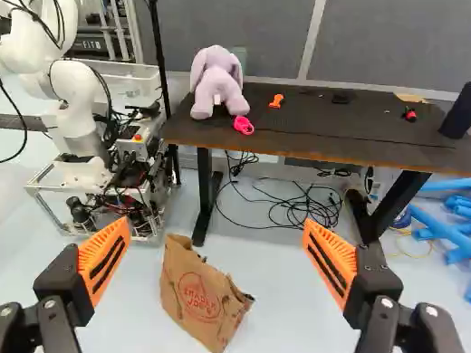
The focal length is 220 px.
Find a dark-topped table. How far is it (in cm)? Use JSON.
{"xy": [326, 140], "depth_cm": 68.1}
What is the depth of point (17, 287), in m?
0.96
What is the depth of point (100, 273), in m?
0.13
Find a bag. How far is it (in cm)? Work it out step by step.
Pixel: (201, 298)
Edge pixels: (162, 261), (235, 329)
Size in pixels = √((235 − 162)² + (329 − 261)²) = 100 px
Real size ≈ 34.5 cm
Distance from the camera = focal length × real size / size in pixels = 220 × 34.5 / 100 = 75.9 cm
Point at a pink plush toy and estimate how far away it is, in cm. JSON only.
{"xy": [216, 82], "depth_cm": 72.8}
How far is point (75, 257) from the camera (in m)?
0.13
